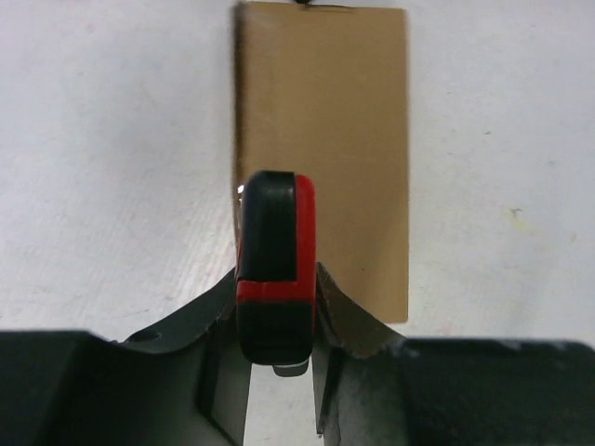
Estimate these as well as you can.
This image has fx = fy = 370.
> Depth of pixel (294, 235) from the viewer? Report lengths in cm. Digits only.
9.3
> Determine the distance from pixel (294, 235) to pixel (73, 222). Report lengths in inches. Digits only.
8.2
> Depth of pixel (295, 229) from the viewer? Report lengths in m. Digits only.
0.093
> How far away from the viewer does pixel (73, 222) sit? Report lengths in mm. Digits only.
240
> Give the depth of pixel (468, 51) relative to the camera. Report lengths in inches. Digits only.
10.3
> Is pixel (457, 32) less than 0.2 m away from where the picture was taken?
no
